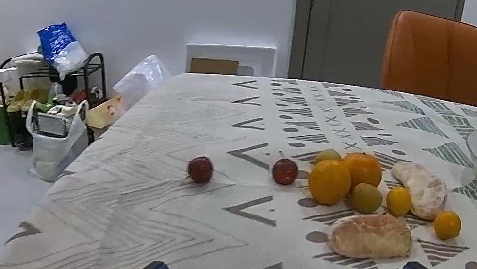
Q: If this photo were rotated 90 degrees counterclockwise, would the peeled segment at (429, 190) be below or above the yellow round fruit at (329, 177)?
A: above
Q: If an outpainting tool extended the scene outward past the peeled segment, away from the yellow round fruit at (329, 177), which border would grow, right or left?
A: right
